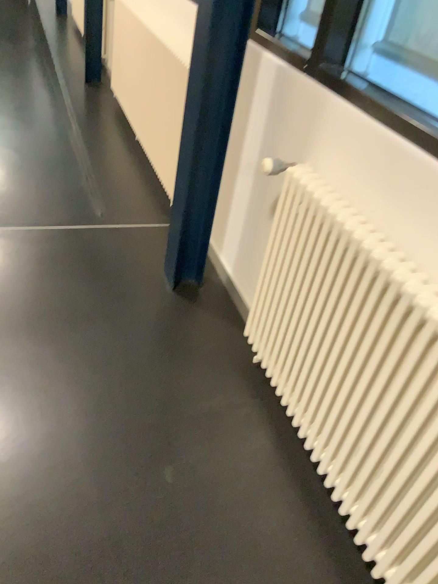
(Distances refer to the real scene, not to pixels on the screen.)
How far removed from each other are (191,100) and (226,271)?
2.80 feet

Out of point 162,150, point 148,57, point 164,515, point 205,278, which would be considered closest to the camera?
point 164,515

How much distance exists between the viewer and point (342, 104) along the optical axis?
4.87 ft

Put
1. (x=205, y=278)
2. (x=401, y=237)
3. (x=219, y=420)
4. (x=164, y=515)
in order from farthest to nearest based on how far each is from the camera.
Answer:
(x=205, y=278) → (x=219, y=420) → (x=164, y=515) → (x=401, y=237)

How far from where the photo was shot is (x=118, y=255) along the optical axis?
247 cm

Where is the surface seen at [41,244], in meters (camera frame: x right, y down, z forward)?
(-0.90, -0.24, 2.45)

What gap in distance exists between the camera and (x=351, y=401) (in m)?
1.39

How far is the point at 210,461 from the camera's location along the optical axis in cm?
162

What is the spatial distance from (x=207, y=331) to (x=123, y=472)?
0.77 meters

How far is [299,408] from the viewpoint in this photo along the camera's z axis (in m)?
1.68

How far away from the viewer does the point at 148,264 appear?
246 centimetres

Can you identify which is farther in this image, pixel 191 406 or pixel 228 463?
pixel 191 406

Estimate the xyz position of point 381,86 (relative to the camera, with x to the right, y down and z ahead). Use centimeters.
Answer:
(54, -68, 161)

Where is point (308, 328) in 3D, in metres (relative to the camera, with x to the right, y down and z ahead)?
(0.29, 0.12, 1.58)

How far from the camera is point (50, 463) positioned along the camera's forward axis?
1521 mm

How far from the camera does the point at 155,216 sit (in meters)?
2.82

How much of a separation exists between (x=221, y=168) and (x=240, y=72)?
0.42 meters

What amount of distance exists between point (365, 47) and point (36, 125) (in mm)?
3096

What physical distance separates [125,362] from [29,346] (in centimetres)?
37

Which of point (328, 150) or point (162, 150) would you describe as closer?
point (328, 150)

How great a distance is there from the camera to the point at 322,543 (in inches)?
57.6

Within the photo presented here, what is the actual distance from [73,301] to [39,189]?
114cm

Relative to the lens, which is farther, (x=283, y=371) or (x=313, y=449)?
(x=283, y=371)
